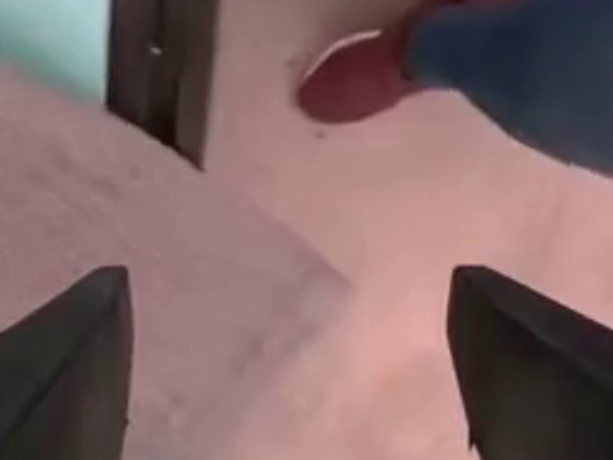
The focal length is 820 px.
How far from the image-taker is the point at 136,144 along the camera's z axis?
0.522 feet

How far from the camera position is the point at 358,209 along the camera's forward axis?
0.96 meters

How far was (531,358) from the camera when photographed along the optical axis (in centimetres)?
8.8

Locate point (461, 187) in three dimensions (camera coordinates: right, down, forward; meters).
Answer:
(0.182, -0.054, 1.007)

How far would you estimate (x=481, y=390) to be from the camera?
0.327 ft

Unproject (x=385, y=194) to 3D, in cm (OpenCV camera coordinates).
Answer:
(8.9, -4.3, 96.9)

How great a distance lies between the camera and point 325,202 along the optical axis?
0.94 metres

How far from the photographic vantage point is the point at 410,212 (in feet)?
3.25

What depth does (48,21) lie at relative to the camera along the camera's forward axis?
0.494ft

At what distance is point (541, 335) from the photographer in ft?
0.28

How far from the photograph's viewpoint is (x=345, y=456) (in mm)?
1092
